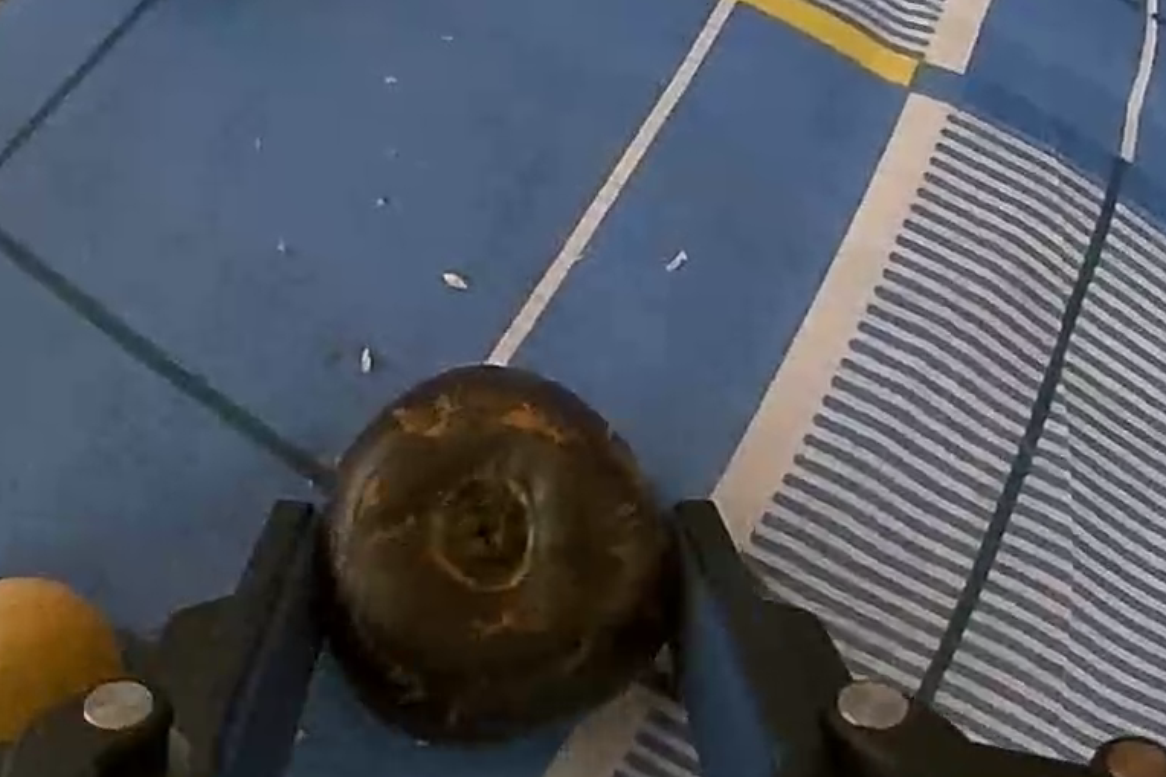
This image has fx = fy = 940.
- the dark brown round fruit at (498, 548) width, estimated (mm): 39
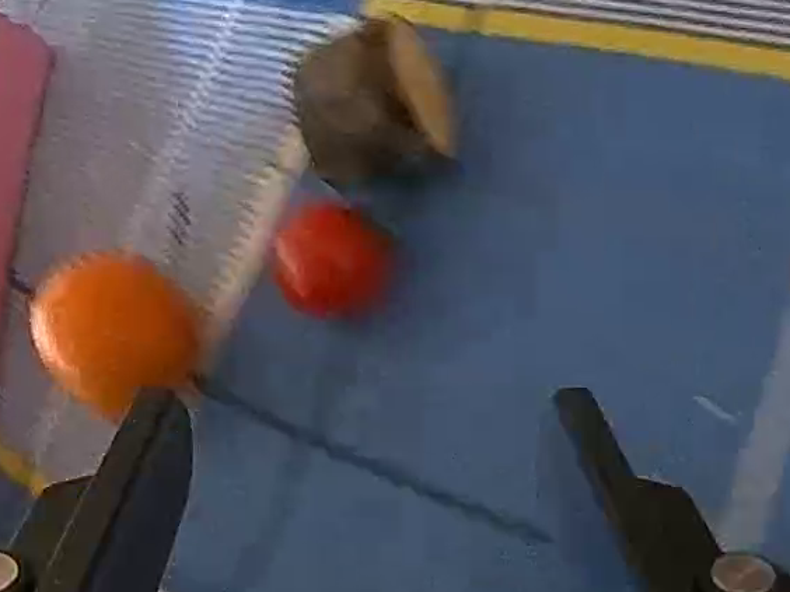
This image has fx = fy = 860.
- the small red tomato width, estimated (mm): 26
